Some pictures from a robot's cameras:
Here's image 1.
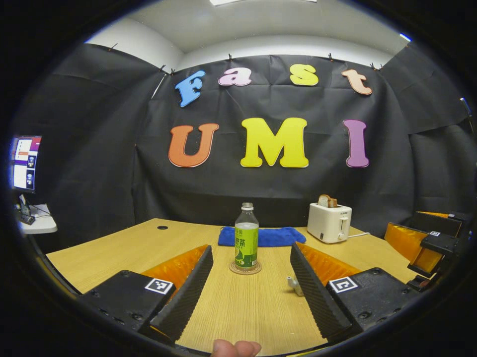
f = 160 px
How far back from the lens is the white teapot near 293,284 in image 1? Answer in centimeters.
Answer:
23.9 cm or so.
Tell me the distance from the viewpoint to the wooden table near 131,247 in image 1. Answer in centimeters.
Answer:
Roughly 39.4 cm from the viewpoint.
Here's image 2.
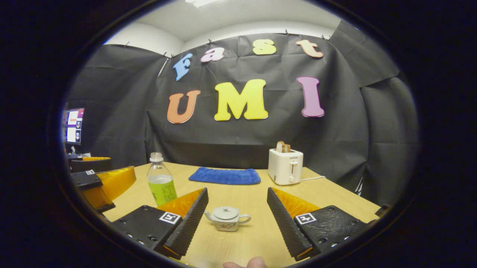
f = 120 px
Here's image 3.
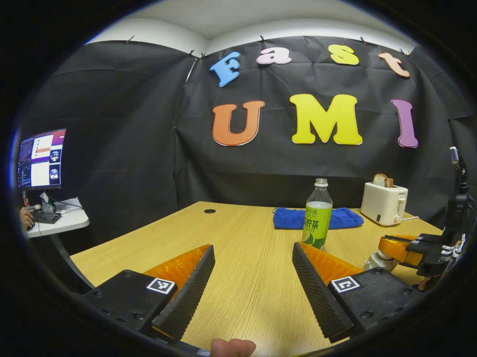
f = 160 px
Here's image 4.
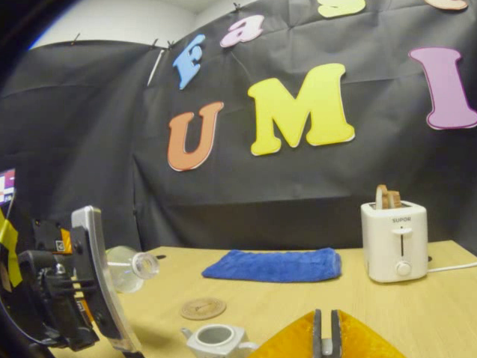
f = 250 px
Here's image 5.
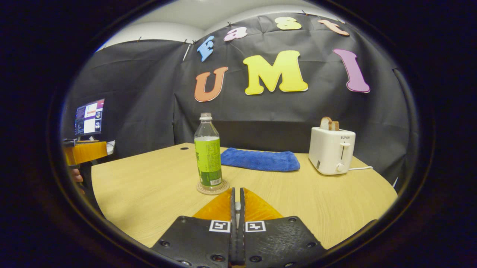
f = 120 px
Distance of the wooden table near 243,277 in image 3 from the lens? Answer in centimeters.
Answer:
About 25.2 cm.
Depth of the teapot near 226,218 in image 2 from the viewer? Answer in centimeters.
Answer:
18.6 cm.
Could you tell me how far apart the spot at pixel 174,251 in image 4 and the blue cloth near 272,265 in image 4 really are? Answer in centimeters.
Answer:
I get 50.6 cm.
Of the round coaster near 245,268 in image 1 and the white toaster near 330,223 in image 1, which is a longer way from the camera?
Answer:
The white toaster is the farther one.
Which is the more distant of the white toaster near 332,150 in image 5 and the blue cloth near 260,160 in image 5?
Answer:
The blue cloth is deeper.
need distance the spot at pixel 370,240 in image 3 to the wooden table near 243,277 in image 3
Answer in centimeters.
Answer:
Estimated: 38.2 cm.
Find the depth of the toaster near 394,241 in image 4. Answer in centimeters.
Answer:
Looks like 34.5 cm.
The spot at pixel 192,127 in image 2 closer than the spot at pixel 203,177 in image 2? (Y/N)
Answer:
N
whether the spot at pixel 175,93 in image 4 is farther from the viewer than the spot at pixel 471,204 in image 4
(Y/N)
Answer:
Y
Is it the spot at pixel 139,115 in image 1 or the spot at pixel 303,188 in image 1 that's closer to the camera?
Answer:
The spot at pixel 303,188 in image 1 is nearer the lens.
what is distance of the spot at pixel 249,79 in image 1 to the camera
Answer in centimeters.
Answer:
Looks like 85.6 cm.
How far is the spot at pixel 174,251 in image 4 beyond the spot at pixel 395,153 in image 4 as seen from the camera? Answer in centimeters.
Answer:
About 38.3 cm.
